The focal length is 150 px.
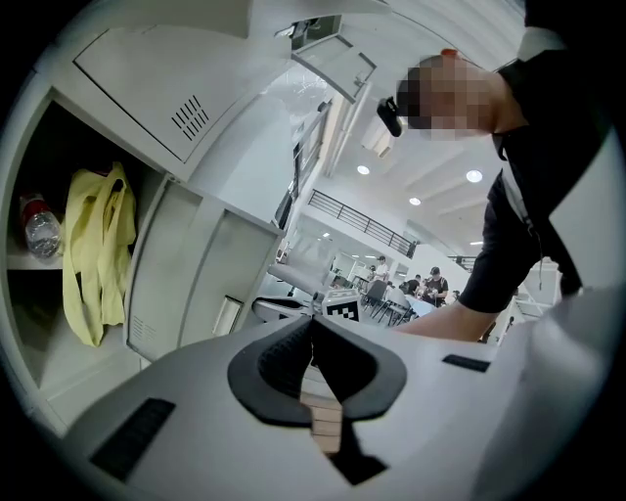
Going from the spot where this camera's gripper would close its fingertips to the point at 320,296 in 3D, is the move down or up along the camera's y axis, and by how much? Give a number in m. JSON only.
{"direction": "down", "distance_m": 0.043}

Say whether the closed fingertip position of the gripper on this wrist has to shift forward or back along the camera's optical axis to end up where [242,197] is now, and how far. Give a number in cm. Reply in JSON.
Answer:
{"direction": "forward", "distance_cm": 30.2}

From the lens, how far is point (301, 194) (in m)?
5.360

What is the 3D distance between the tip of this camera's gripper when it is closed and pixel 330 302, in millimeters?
118

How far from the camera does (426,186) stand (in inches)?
172.06

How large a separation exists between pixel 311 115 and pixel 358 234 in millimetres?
4968

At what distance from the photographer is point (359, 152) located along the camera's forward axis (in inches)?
179.55

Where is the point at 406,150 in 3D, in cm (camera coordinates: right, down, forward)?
(293.2, -300.0, 359.3)

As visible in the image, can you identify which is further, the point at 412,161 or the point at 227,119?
the point at 412,161

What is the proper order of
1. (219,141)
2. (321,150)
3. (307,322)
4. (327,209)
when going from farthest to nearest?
(327,209) > (321,150) > (219,141) > (307,322)

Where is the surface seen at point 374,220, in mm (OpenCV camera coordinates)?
(2717, -1160, 6025)

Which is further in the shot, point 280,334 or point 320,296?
point 320,296

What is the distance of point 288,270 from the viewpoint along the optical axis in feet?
3.876

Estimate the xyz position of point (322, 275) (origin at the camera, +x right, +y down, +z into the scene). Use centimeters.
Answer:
(10.7, 26.8, 139.0)

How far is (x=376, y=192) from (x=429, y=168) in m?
2.369

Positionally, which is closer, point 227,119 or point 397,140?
point 227,119

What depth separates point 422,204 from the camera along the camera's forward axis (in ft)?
17.025

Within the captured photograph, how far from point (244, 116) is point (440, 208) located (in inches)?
285.72

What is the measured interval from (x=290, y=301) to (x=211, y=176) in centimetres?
34.7

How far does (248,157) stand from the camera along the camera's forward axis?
336 millimetres

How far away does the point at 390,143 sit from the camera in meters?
3.548

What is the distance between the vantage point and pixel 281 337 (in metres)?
0.075

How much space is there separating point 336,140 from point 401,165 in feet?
7.824

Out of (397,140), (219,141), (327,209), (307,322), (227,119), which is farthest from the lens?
(327,209)

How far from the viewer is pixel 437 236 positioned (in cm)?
572.2

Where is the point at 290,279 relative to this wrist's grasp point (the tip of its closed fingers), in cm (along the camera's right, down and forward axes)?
(-16.1, 19.0, 99.3)

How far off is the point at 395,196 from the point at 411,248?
8.015 feet
